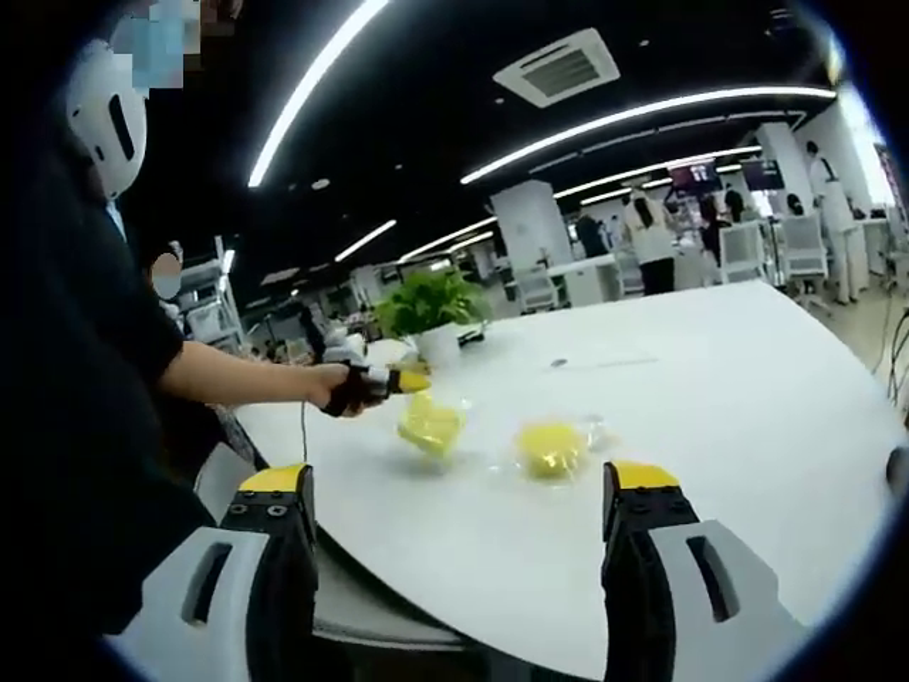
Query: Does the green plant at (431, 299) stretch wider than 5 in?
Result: yes
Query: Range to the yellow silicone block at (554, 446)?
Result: 13.3 in
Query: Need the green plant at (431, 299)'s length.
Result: 14.4 in
